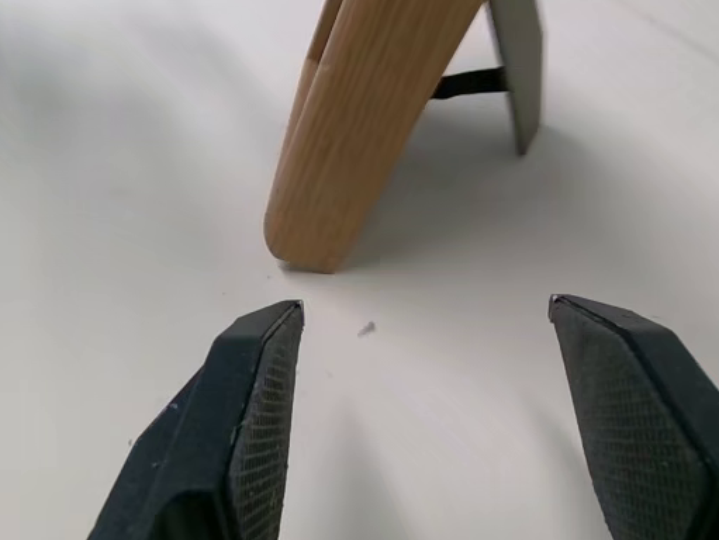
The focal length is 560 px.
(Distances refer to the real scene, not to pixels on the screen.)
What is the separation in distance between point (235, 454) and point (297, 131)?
116 millimetres

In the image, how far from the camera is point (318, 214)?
0.173 meters

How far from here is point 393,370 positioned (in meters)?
0.162

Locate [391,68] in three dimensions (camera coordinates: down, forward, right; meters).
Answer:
(-0.052, 0.143, 0.009)

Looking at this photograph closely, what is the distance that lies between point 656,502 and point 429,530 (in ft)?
0.245

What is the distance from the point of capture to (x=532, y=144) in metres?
0.224

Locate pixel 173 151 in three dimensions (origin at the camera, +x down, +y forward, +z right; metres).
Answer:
(-0.050, 0.234, -0.077)

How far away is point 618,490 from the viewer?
77 millimetres

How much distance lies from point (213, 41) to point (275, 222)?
170mm

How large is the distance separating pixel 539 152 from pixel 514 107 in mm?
33

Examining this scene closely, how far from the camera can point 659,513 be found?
0.066m

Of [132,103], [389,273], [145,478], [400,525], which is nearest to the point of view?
[145,478]

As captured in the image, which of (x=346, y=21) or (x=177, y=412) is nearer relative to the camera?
(x=177, y=412)

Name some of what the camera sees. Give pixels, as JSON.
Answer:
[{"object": "easel stand", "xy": [522, 35]}]

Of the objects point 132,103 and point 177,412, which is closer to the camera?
point 177,412

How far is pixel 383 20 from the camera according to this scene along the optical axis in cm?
13.5

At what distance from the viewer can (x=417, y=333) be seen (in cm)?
17.0

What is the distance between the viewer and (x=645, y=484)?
0.069 meters
